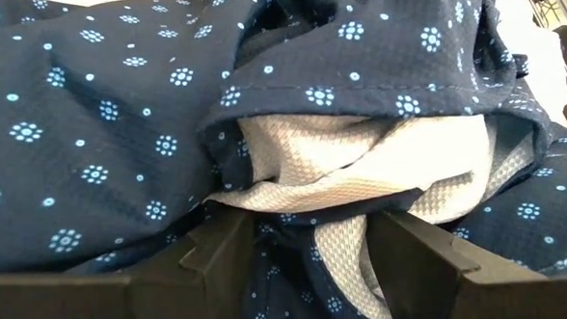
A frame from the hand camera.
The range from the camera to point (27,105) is three inches.
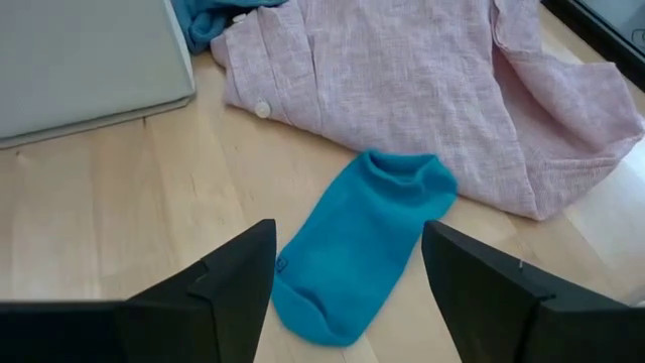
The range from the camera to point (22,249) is eight inches.
